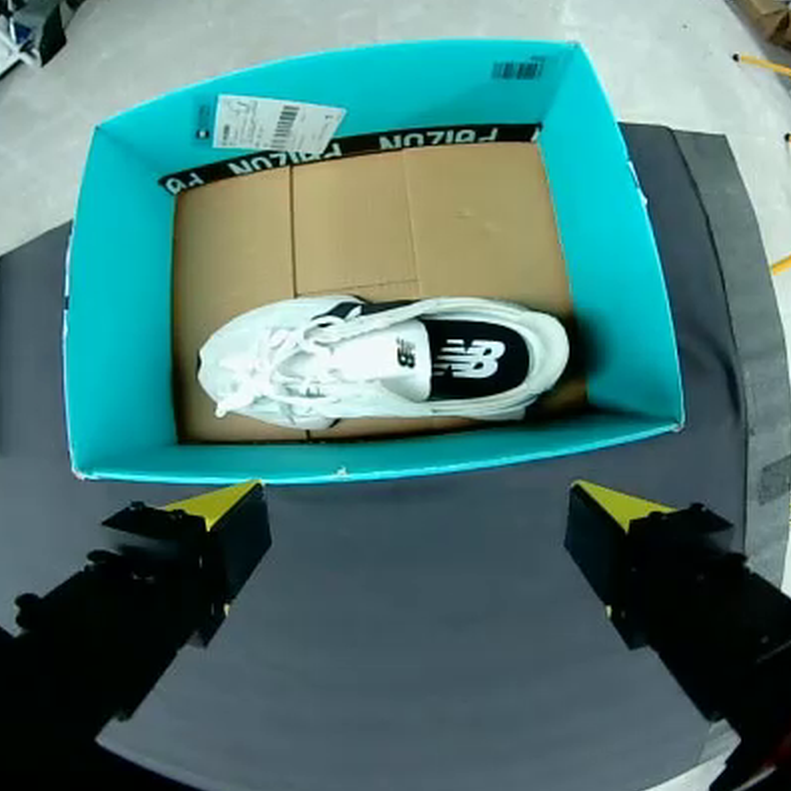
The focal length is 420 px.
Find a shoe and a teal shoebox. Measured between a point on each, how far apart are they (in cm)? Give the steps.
Shoe: at (306, 362), depth ≈ 28.8 cm
Teal shoebox: at (432, 92), depth ≈ 30.5 cm
Difference in the image plane ≈ 23.7 cm
Depth difference = 30.5 - 28.8 = 1.7 cm
Total distance = √(difference in the image plane² + depth difference²) = √(23.7² + 1.7²) = 23.8 cm
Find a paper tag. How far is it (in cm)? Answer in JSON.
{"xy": [250, 122], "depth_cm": 30.5}
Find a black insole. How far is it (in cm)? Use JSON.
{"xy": [480, 358], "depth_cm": 31.8}
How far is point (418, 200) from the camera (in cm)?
38.7
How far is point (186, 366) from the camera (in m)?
0.37
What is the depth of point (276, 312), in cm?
32.1
